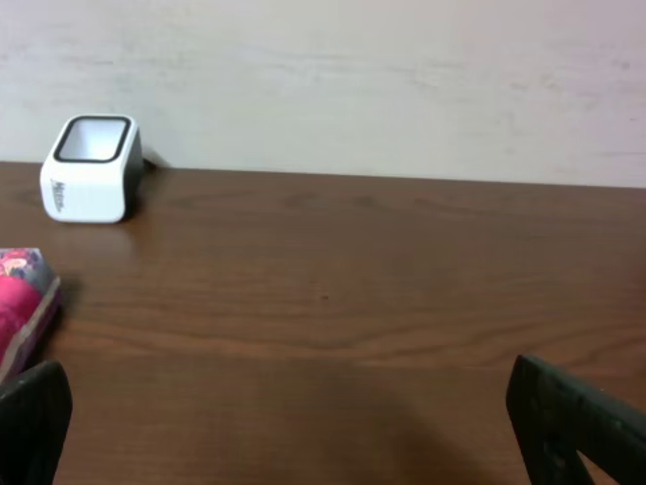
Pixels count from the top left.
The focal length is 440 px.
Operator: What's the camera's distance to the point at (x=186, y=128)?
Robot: Estimated at 56.9 cm.
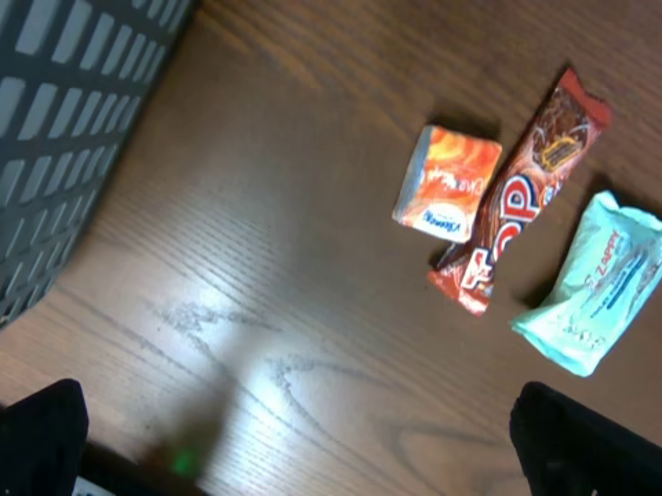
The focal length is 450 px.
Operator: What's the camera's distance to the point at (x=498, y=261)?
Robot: Estimated at 36.6 cm.
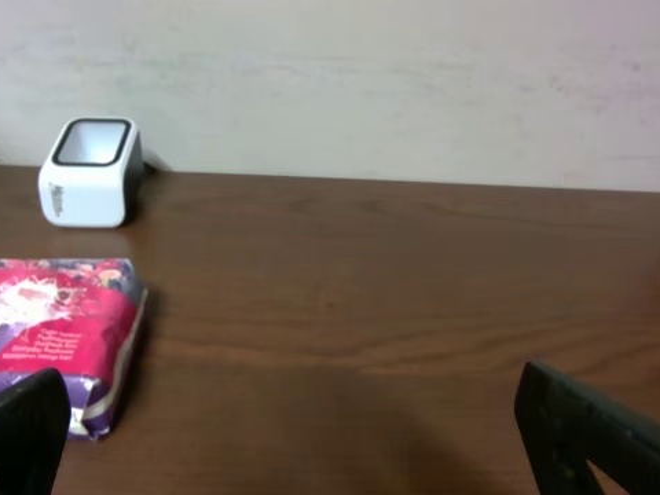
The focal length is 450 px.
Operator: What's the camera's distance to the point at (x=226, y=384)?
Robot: Estimated at 30.1 cm.
